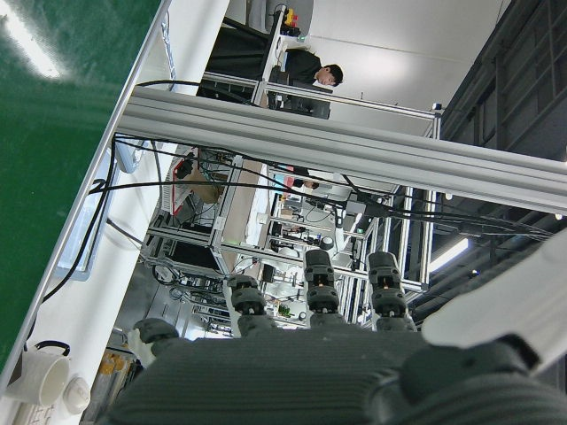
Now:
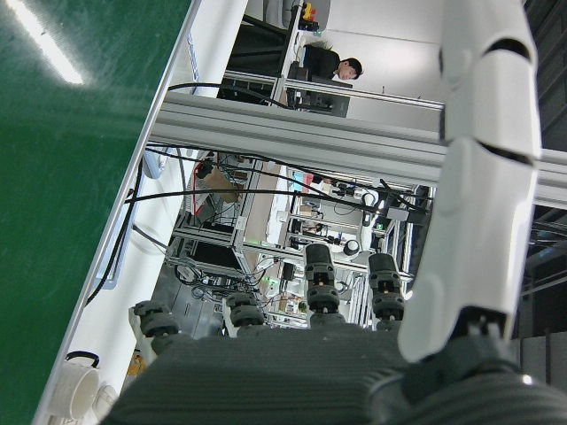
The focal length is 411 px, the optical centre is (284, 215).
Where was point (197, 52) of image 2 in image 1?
[174, 52]
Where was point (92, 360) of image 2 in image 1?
[63, 349]
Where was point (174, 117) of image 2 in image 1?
[149, 111]
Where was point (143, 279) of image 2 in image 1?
[117, 274]
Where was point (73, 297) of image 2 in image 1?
[42, 268]
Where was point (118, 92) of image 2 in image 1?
[88, 82]
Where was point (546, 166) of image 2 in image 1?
[489, 165]
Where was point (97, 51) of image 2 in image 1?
[69, 43]
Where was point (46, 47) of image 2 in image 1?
[21, 37]
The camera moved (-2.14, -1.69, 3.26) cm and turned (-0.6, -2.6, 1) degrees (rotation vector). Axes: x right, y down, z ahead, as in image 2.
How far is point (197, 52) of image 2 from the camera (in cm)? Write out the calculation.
Same point in image 1: (174, 52)
Lens distortion: small
Without the rotation = (174, 52) rotated by (0.6, 2.6, -1) degrees = (191, 51)
Parallax in x = 191 − 197 = -6 px, too small to triangulate
Depth ≈ 115.8 cm
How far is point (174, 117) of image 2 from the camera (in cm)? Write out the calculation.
Same point in image 1: (149, 111)
Lens distortion: small
Without the rotation = (149, 111) rotated by (0.6, 2.6, -1) degrees = (167, 110)
Parallax in x = 167 − 174 = -7 px, too small to triangulate
Depth ≈ 51.4 cm
